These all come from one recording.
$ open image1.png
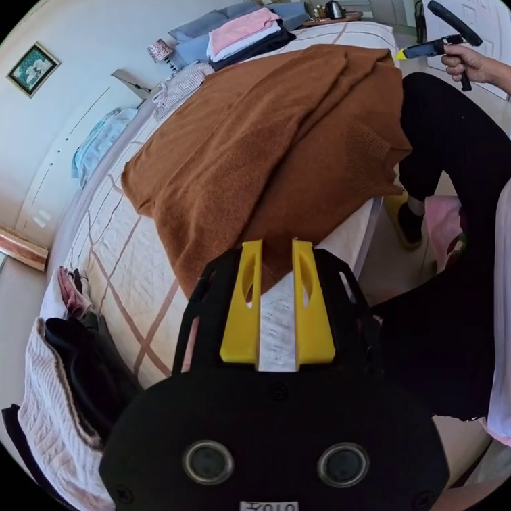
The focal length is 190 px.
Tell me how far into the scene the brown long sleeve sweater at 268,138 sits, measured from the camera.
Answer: 20.9 cm
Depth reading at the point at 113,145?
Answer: 113.6 cm
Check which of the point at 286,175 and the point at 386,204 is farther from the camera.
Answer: The point at 386,204
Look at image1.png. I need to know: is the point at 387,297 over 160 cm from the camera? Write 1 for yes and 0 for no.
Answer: 0
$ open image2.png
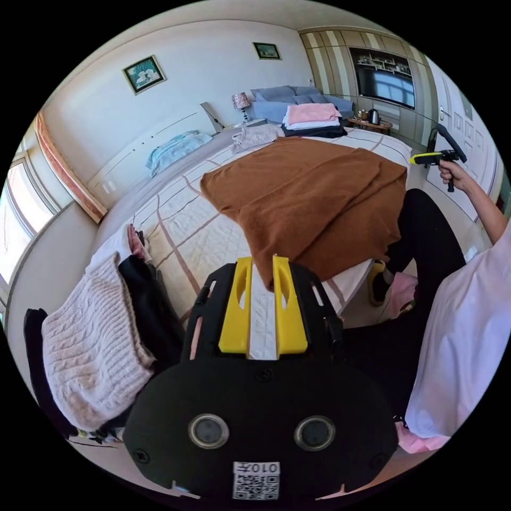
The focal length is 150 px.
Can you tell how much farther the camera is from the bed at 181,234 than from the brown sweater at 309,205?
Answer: 13.3 cm
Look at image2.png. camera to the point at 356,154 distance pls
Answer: 37.5 cm
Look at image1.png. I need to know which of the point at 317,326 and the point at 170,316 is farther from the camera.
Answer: The point at 170,316
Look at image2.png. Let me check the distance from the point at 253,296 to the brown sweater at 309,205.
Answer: 21.2 cm
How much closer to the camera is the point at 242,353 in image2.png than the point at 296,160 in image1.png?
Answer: 14.3 cm
